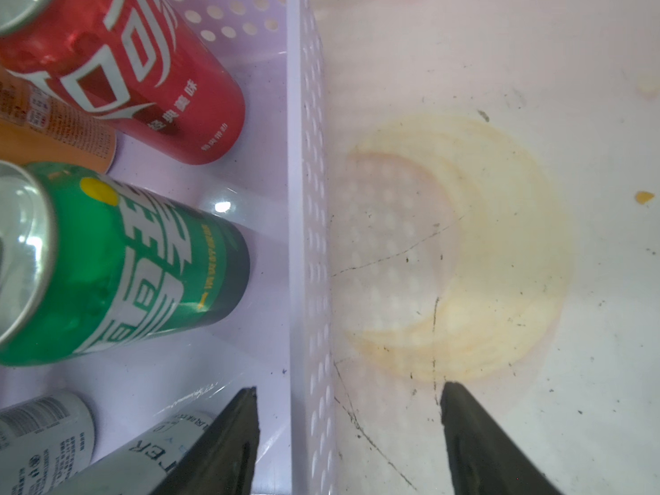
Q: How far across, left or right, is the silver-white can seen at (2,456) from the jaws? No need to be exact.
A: Left 0.18 m.
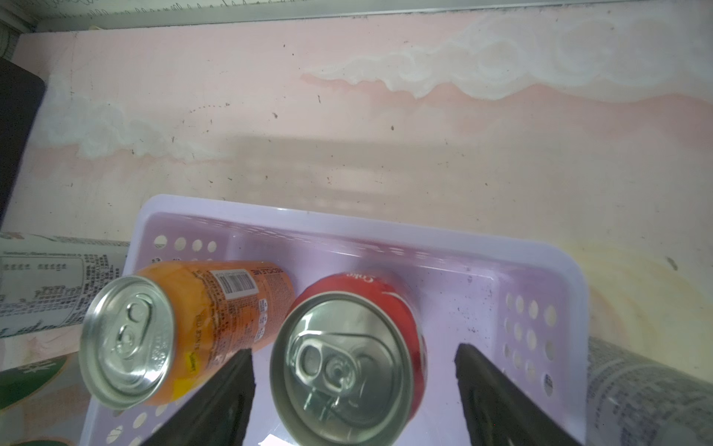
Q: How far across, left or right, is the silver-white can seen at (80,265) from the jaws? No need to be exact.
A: Left 0.18 m.
